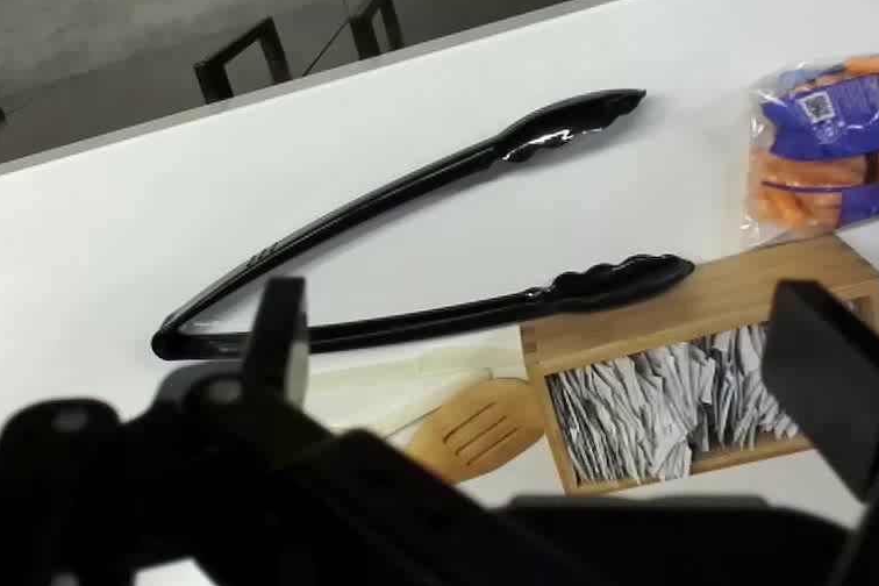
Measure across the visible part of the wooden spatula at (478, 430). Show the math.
Real size: about 5.3 cm
Endpoints: (452, 393), (502, 465)
Apparent size = sqrt((502 - 452)^2 + (465 - 393)^2) = 88 px
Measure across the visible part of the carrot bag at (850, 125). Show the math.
Real size: about 8.2 cm
Endpoints: (844, 60), (860, 224)
Apparent size = sqrt((860 - 844)^2 + (224 - 60)^2) = 165 px
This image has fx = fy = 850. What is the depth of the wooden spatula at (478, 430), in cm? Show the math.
Depth = focal length * real size / apparent size = 850 * 5.3 / 88 = 51.2 cm
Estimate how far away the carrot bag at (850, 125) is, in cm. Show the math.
Depth = focal length * real size / apparent size = 850 * 8.2 / 165 = 42.2 cm
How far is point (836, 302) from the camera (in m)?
0.145
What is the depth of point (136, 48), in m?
1.309
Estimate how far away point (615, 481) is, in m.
0.452
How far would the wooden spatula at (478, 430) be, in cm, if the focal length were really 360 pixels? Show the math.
Depth = focal length * real size / apparent size = 360 * 5.3 / 88 = 21.7 cm
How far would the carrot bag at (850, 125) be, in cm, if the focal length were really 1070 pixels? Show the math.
Depth = focal length * real size / apparent size = 1070 * 8.2 / 165 = 53.2 cm
